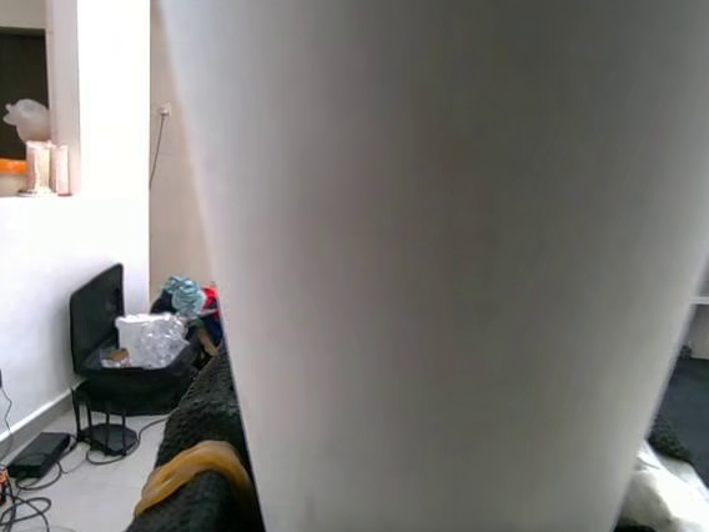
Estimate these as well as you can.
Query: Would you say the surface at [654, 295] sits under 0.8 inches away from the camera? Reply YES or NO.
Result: NO
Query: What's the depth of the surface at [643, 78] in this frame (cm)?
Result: Approx. 4.0 centimetres
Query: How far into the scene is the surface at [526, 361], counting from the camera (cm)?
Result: Approx. 5.0 centimetres
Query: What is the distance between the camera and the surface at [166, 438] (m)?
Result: Approx. 0.072 metres
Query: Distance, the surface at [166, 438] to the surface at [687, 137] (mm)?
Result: Approx. 72 millimetres
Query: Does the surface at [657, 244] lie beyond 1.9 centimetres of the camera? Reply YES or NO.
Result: YES
